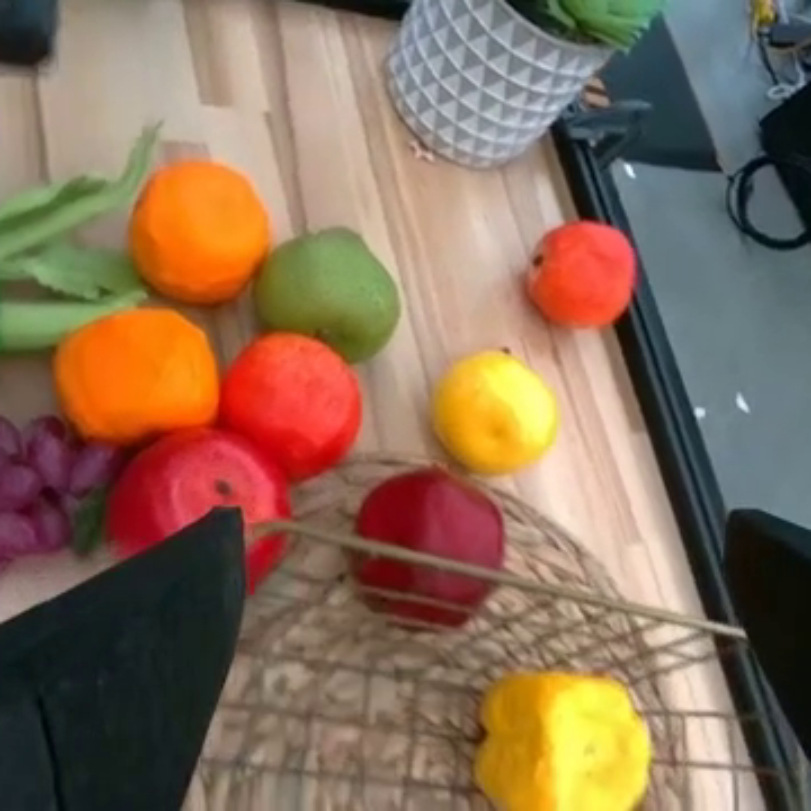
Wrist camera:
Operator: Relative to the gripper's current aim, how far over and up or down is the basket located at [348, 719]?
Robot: Translate 5.3 cm left and 22.3 cm down.
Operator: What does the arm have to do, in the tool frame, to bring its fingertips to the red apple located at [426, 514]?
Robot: The TCP reaches the red apple located at [426, 514] after a tool-frame translation of 1.3 cm left, 11.5 cm down and 21.6 cm forward.
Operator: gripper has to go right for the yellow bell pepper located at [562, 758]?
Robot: Yes.
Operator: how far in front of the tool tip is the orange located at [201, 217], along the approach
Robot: Roughly 28.5 cm.
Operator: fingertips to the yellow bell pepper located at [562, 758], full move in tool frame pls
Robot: You'd move 5.0 cm right, 21.5 cm down and 16.6 cm forward.
